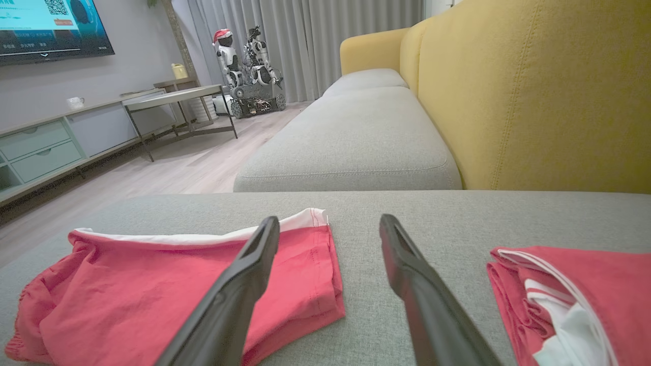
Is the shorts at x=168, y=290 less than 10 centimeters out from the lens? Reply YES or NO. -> NO
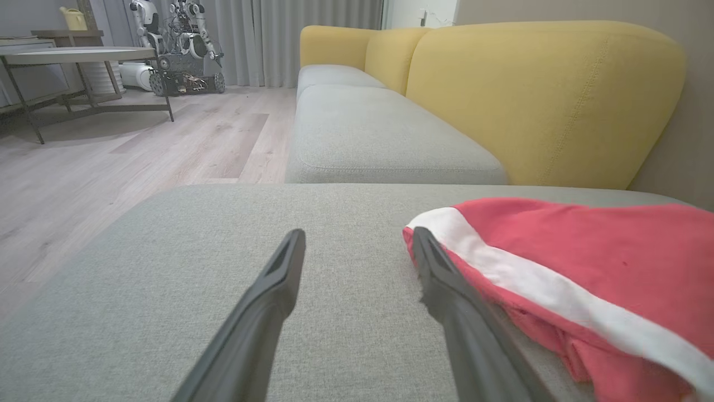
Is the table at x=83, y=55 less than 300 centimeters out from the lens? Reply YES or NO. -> YES
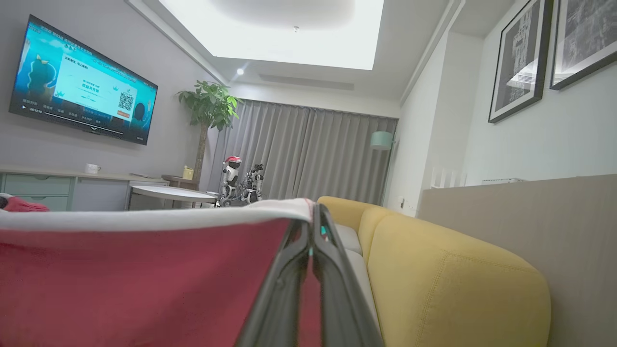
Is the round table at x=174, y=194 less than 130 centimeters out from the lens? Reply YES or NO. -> NO
